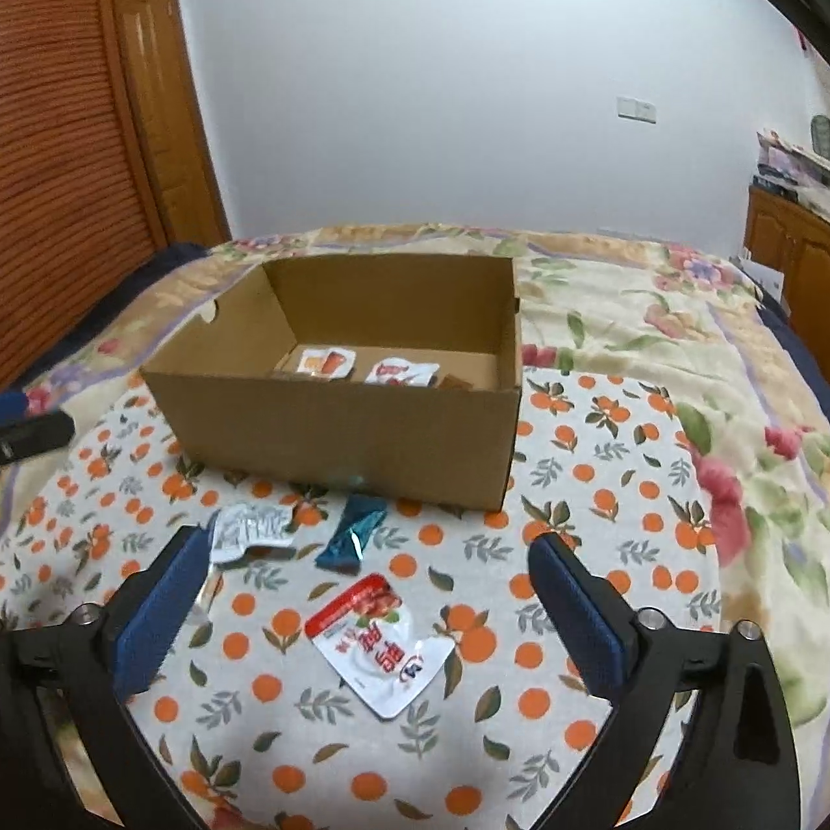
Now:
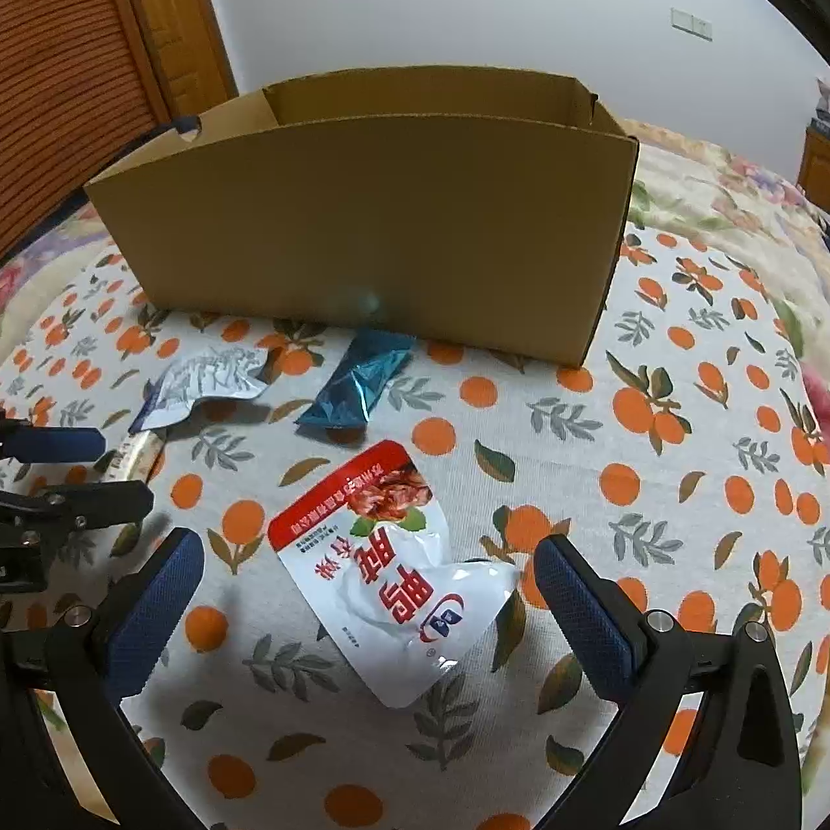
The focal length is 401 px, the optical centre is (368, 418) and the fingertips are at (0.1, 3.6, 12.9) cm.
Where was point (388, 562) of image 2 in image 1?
[378, 640]
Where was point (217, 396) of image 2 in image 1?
[261, 544]
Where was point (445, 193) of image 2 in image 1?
[403, 426]
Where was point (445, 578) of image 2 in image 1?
[412, 647]
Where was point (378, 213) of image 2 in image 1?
[362, 434]
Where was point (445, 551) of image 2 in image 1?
[411, 632]
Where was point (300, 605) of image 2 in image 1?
[328, 668]
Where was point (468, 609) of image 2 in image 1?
[426, 663]
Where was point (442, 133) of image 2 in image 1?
[401, 397]
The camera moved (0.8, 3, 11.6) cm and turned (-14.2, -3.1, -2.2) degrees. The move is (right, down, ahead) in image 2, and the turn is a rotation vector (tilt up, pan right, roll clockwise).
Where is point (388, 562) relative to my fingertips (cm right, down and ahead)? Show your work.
In image 1: (378, 640)
Lens distortion: too large to triangulate
Depth by eye: about 13.6 cm
Right of the camera: about 0.7 cm
Down from the camera: about 5.1 cm
Offset = (right, down, depth) - fingertips = (0.7, 5.1, 13.6) - (0.1, 3.6, 12.9) = (0.6, 1.5, 0.7) cm
Between the fingers? maybe
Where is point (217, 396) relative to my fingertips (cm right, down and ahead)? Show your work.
In image 1: (261, 544)
Lens distortion: small
Corrected for the turn = (261, 544) rotated by (14.2, 3.1, 2.2) degrees = (285, 436)
Shift in x = 285 - 217 = 68 px
Pixels from centre = 285 - 368 = -83 px
Depth = (focal length * move right - pixels from centre * move ahead) / shift = (401 * 0.8 - (-83) * 11.6) / 68 = (320.8 - (-962.8)) / 68 = 1283.6 / 68 = 18.9 cm
Right of the camera: about -7.5 cm
Down from the camera: about -1.1 cm
Offset = (right, down, depth) - fingertips = (-7.5, -1.1, 18.9) - (0.1, 3.6, 12.9) = (-7.6, -4.7, 6.0) cm
Between the fingers? no
